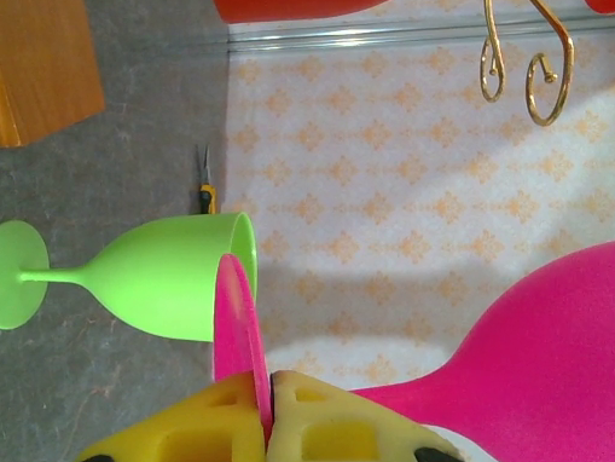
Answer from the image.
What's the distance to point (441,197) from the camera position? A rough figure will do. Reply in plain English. Somewhere near 867 millimeters.
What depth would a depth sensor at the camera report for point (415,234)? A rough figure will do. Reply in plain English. Approximately 860 millimeters.
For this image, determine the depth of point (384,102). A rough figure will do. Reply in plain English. Depth: 909 millimeters.
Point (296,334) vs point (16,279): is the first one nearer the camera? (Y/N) N
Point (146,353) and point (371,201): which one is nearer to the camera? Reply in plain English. The nearer one is point (146,353).
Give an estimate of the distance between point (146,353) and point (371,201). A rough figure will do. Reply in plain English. Roughly 493 millimeters in a straight line.
